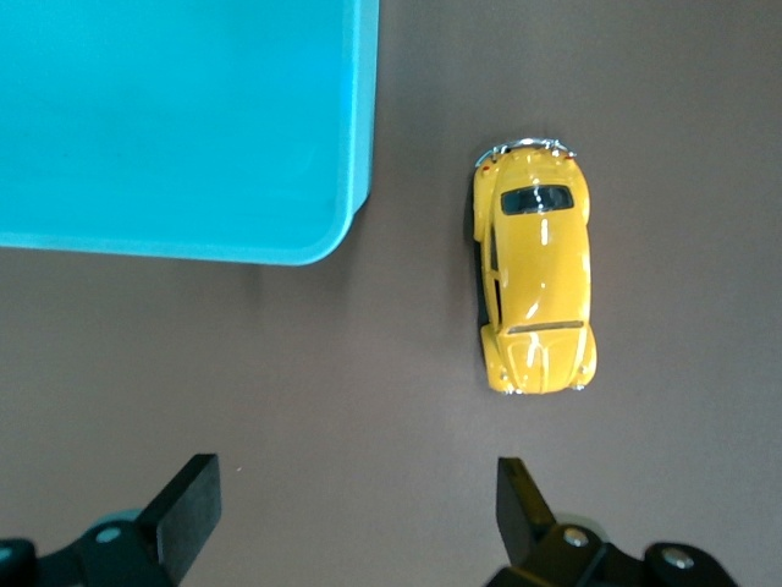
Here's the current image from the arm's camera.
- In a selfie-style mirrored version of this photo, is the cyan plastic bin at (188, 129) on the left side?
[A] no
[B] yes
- A
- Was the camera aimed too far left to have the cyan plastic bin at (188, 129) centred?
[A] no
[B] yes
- A
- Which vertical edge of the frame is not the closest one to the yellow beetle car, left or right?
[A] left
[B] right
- A
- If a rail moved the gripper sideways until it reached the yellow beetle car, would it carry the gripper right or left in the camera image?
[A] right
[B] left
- A
